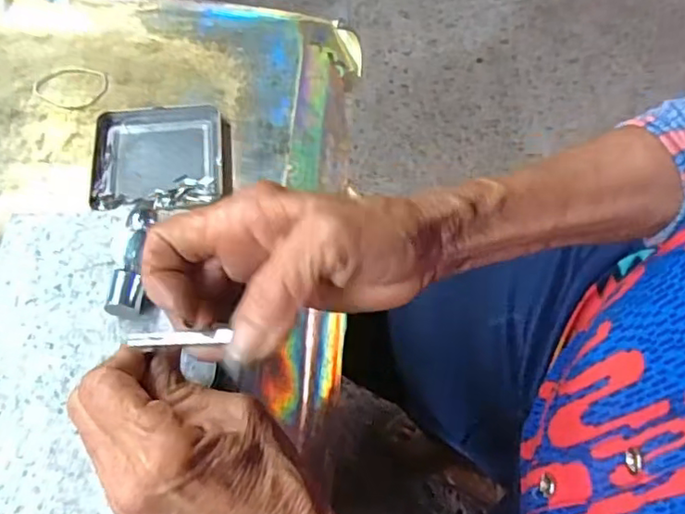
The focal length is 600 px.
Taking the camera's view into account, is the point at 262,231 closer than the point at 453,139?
Yes

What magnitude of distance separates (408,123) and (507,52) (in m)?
0.313

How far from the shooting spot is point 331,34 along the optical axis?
1.828 ft

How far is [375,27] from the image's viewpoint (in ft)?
4.603

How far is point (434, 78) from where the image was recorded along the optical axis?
1.294 metres

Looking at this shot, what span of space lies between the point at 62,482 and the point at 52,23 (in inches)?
17.25

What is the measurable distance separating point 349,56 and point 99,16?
0.761 feet

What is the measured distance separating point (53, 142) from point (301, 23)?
241mm

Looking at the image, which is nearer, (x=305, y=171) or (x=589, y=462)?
(x=589, y=462)

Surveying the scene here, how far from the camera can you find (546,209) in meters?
0.277

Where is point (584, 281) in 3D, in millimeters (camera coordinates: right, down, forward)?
(175, 17, 437)

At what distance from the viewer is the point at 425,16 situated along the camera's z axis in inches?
55.66

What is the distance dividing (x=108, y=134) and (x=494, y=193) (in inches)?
13.51

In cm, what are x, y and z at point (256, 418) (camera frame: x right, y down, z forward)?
(-3.4, 6.4, 24.1)

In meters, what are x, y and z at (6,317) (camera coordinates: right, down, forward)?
(-0.177, 0.032, 0.318)

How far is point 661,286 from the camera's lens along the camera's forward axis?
0.261 meters

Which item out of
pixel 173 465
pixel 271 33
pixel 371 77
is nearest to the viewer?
pixel 173 465

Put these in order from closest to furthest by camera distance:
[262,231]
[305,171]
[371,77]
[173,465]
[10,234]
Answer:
[173,465] → [262,231] → [10,234] → [305,171] → [371,77]

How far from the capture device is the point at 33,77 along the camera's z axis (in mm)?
523

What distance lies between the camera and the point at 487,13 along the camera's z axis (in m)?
1.415

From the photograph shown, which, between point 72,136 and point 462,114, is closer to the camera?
point 72,136

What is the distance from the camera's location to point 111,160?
18.62 inches

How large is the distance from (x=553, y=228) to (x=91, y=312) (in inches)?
9.40
